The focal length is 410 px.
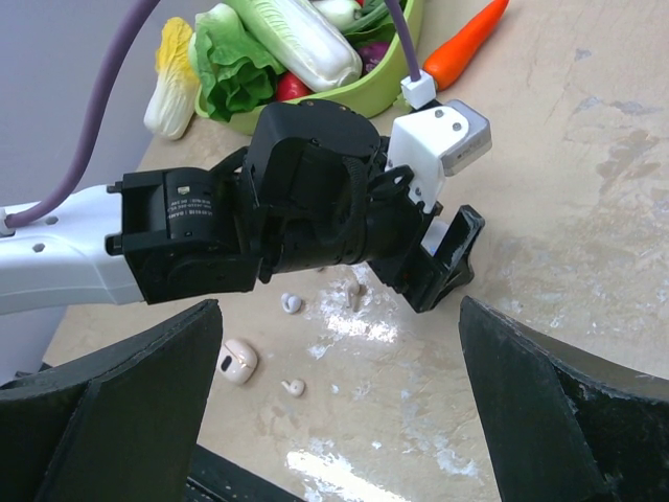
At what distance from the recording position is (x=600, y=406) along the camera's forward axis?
0.067 meters

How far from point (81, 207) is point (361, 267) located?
0.296m

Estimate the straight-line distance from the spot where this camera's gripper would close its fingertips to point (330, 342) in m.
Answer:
0.312

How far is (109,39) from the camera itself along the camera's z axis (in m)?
0.790

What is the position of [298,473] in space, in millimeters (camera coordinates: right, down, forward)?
(-45, 217, 411)

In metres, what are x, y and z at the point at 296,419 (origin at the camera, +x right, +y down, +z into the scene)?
(-0.049, 0.172, 0.435)

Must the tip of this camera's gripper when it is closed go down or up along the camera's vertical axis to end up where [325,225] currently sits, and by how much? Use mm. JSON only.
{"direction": "up", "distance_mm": 39}

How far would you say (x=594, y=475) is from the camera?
7.0 centimetres

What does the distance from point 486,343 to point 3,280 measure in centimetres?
24.8

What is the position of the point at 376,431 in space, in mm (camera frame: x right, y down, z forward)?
(32, 166, 391)

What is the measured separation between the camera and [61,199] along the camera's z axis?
0.748 feet

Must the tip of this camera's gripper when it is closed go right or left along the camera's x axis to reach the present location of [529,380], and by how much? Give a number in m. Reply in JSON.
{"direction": "right", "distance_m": 0.044}

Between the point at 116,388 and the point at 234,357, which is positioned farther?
the point at 234,357

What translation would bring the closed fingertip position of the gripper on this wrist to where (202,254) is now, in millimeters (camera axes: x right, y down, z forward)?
(-80, -19, 90)

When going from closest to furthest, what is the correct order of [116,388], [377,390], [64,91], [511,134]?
[116,388]
[377,390]
[511,134]
[64,91]

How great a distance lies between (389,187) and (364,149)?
0.063m

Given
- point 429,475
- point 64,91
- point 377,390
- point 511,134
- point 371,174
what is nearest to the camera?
point 371,174

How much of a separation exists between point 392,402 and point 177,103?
65.0 centimetres

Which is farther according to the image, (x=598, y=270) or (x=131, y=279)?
(x=598, y=270)

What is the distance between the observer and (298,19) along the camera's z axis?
0.491m

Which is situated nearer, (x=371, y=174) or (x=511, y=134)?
(x=371, y=174)

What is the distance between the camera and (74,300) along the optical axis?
0.799 feet

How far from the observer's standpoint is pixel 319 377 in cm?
44.2

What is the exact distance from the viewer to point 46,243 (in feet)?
0.723

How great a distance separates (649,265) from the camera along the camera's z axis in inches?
13.31

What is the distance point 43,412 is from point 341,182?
0.205 m
